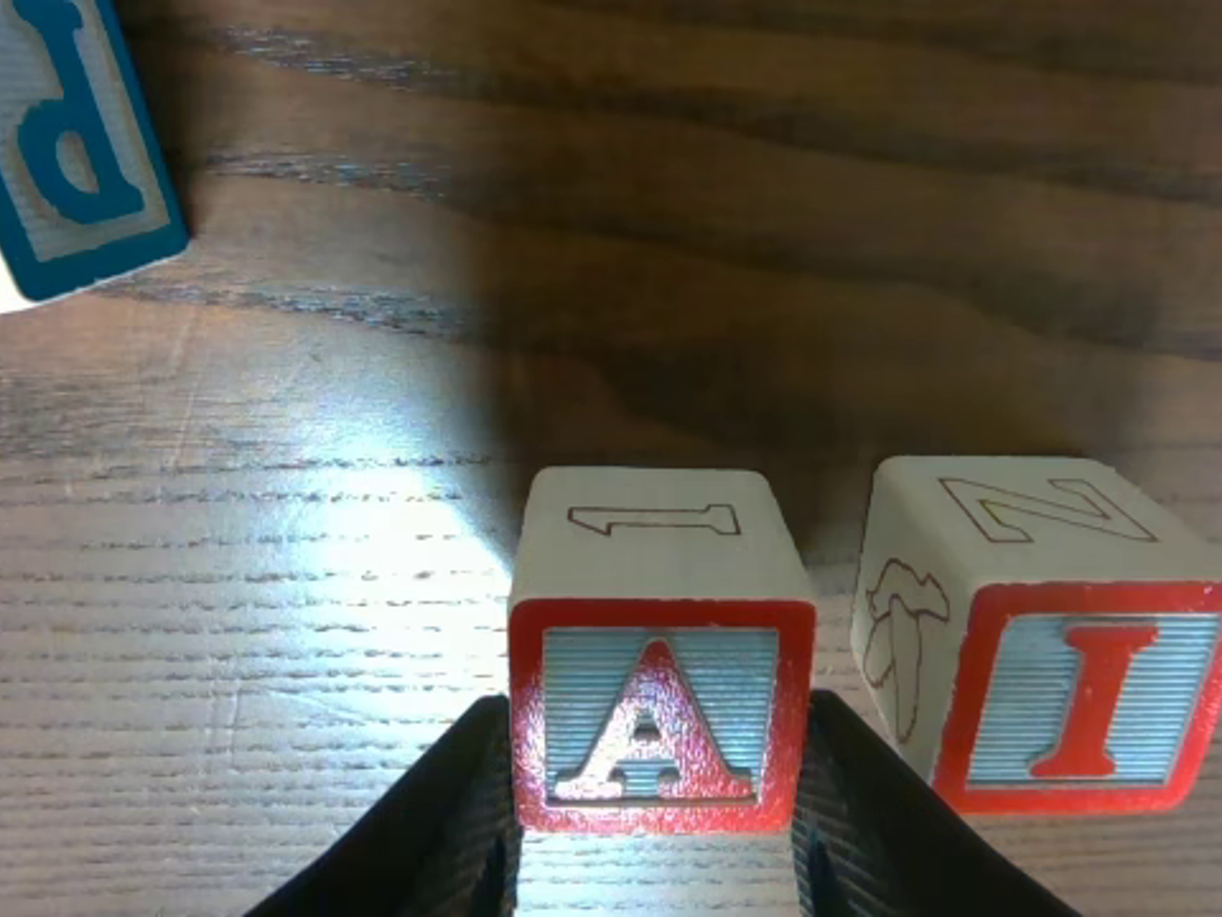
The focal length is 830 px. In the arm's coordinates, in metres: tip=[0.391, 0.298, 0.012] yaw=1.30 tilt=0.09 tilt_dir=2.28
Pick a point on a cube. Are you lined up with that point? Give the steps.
Cube: at (1052, 615)
Spot straight below the gripper: (644, 758)
Error right in the picture ~ 0.039 m
Error up in the picture ~ 0.024 m
Picture right, in the arm's axes = (cos(yaw), sin(yaw)) = (cos(1.30), sin(1.30)) = (0.267, 0.964)
Picture up, in the arm's axes = (-sin(yaw), cos(yaw)) = (-0.964, 0.267)
Move = error right * picture right + error up * picture up = 0.039 * (0.267, 0.964) + 0.024 * (-0.964, 0.267) = (-0.013, 0.044) m
New position = tip + move = (0.391, 0.298) + (-0.013, 0.044) = (0.378, 0.342) m
Distance to move = sqrt((-0.013)**2 + 0.044**2) = 0.046 m
Lined up (within 0.02 m)? 0.046 >= 0.02, so no
